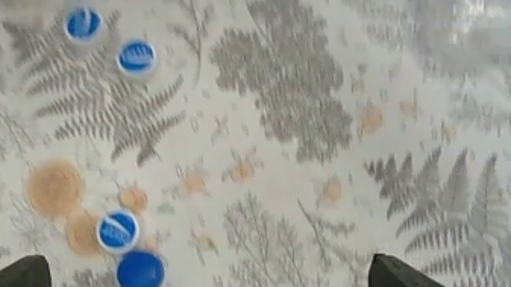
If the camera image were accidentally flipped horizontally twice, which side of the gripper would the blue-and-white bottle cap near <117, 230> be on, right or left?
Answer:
left
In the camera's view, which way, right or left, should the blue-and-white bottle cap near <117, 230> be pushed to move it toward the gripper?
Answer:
right
